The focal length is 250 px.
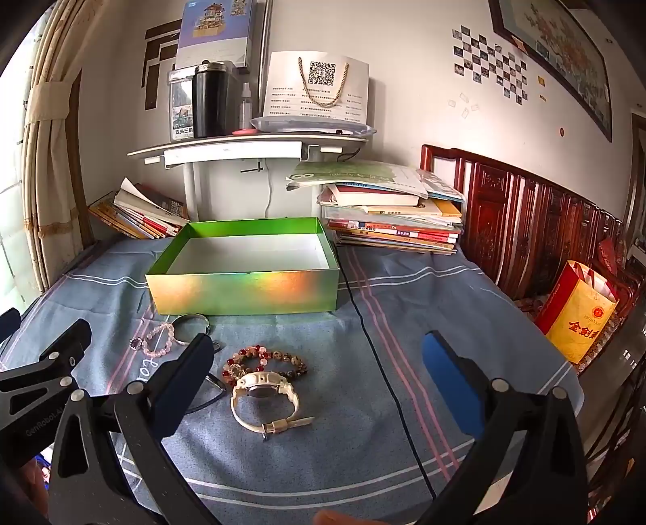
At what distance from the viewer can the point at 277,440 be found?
187 mm

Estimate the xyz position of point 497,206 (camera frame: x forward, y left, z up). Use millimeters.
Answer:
(748, -675, 216)

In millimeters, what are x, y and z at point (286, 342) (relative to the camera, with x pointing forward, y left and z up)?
(304, 41, -101)

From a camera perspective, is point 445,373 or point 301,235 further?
point 301,235

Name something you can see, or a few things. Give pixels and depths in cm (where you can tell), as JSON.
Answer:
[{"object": "carved wooden bench", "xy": [537, 226]}, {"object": "open green box", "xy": [242, 293], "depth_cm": 32.1}, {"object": "red-yellow bag", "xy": [577, 319]}, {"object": "purple-stone ring", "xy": [137, 343]}, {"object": "silver bangle", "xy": [193, 321]}, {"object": "pink bead bracelet", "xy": [158, 339]}]

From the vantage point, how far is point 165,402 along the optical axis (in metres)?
0.061

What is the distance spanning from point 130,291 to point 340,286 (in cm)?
38.6

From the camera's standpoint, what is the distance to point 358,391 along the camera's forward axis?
24.2 centimetres

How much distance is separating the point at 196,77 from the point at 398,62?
56.4 cm

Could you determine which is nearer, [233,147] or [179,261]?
[233,147]

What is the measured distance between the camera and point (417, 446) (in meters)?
0.177

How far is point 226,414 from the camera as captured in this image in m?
0.205

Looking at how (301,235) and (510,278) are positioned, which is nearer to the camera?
(301,235)

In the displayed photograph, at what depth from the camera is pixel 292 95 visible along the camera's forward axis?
1.519ft

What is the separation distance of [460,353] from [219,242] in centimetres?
47.5

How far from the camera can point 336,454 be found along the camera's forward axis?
17.5 cm

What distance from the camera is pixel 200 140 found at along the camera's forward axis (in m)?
0.352

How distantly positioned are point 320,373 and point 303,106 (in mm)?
525
